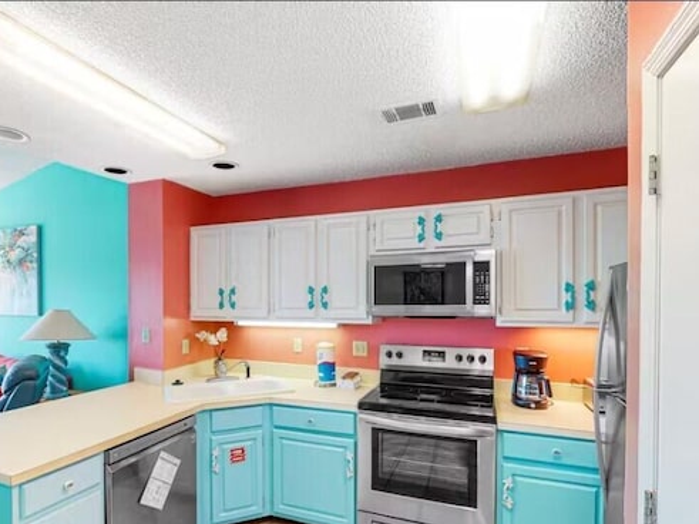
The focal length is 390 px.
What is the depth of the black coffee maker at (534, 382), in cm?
228.9
